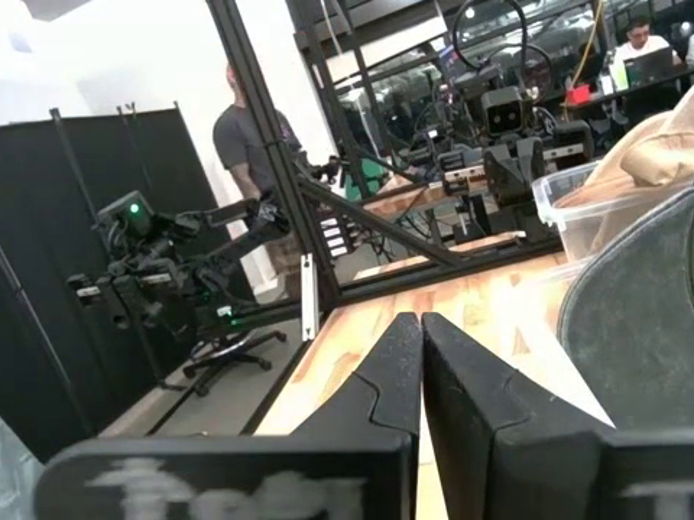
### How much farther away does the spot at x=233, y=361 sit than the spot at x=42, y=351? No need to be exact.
My estimate is 80 cm.

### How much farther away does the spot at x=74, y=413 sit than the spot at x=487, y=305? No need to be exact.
My estimate is 178 cm.

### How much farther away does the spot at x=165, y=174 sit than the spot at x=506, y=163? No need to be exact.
My estimate is 260 cm.

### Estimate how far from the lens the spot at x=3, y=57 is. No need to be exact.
Depth: 299 cm.

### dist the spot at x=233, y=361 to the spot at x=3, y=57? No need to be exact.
roughly 231 cm

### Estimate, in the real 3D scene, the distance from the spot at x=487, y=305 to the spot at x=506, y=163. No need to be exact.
Looks like 19 cm.

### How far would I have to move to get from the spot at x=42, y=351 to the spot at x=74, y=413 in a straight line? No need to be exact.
~35 cm

